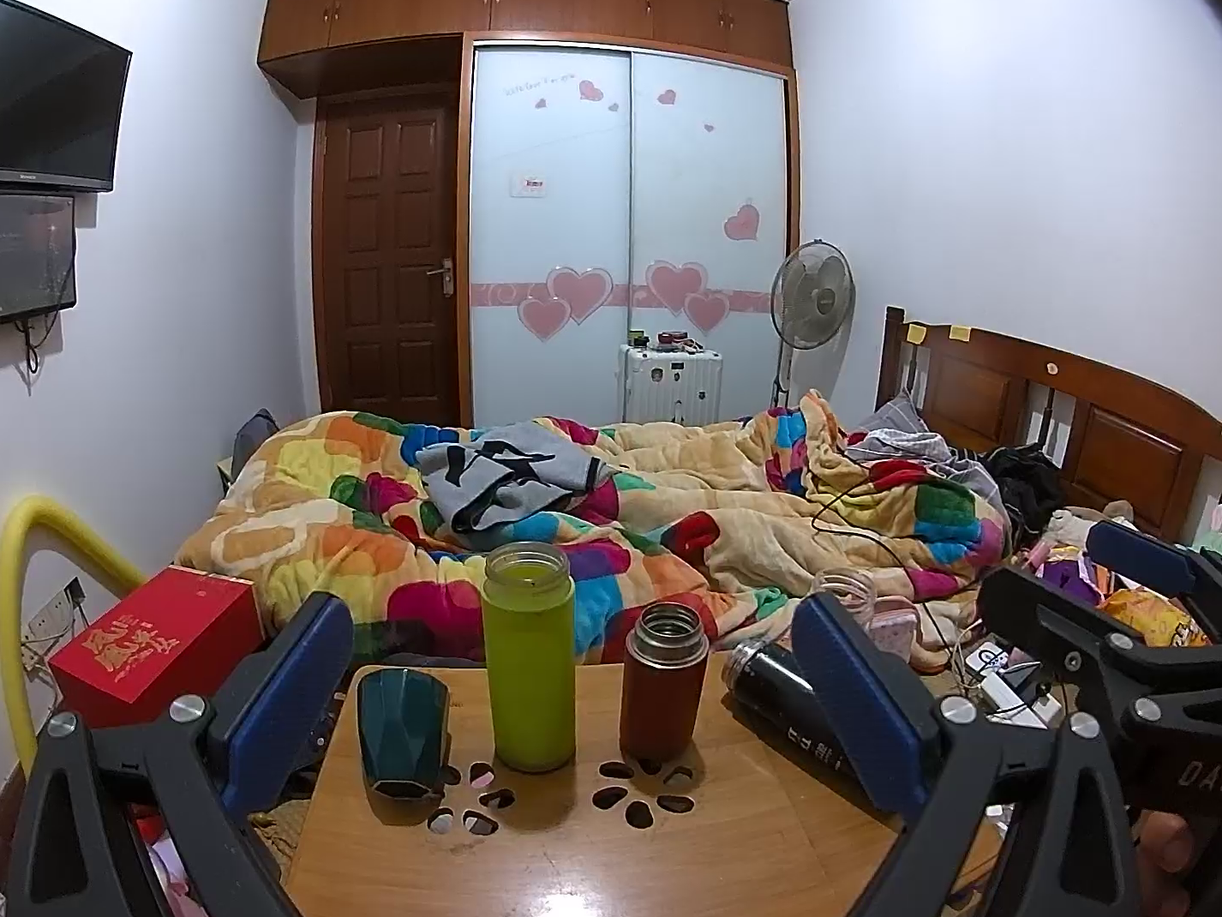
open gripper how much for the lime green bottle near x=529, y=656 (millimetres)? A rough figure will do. 59 mm
